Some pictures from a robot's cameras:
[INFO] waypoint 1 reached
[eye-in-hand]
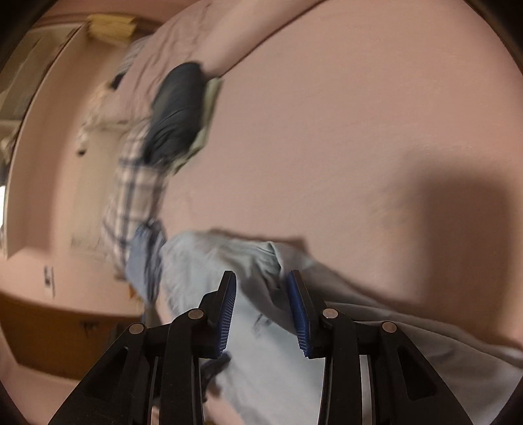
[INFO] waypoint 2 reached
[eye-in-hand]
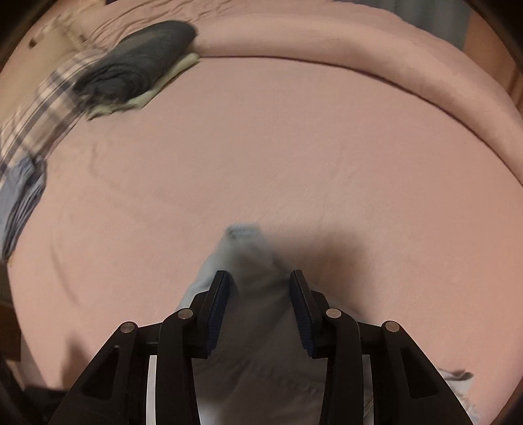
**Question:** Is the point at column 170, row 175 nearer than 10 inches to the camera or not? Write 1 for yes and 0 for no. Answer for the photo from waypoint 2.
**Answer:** 1

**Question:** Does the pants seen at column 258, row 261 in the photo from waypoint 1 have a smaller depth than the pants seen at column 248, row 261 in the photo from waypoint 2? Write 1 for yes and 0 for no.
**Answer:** 0

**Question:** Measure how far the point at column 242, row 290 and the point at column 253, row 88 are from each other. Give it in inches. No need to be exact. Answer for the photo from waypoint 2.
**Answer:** 9

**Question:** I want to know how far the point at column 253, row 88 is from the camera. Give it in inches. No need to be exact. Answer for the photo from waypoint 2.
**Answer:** 9

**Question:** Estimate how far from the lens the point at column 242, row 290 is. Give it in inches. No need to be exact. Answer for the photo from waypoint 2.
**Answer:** 5

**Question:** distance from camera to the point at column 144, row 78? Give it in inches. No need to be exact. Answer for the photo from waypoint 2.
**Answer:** 9

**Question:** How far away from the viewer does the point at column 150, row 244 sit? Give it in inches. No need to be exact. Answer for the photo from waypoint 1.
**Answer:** 18

